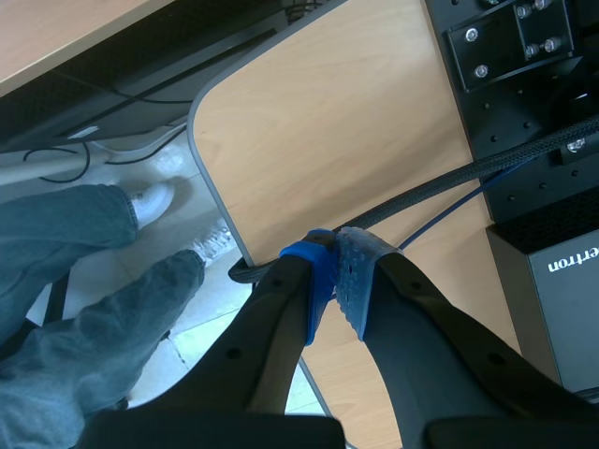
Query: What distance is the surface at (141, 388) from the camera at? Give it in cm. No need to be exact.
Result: 130 centimeters
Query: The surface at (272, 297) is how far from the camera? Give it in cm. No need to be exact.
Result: 9 centimeters
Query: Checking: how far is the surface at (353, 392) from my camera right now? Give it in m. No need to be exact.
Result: 0.42 meters
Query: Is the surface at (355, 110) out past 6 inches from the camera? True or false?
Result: true
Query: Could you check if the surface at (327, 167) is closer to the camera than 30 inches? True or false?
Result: true
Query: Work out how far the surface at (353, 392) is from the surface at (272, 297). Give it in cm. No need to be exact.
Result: 38 centimeters
